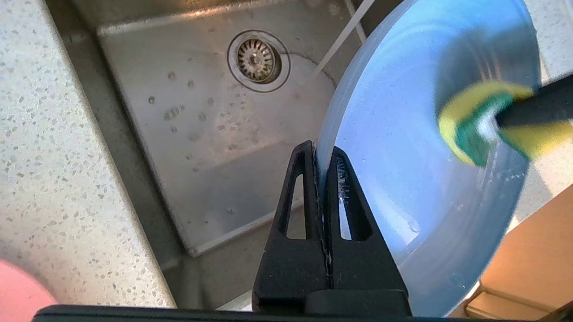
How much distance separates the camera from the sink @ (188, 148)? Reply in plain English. That's 470 mm.
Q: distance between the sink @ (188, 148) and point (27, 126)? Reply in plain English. About 252 mm apart.
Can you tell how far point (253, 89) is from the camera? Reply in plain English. Somewhere near 523 mm.
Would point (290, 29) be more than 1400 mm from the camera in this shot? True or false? False
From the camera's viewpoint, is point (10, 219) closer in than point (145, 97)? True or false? True
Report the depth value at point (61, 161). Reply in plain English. The camera is 227 mm from point (61, 161).
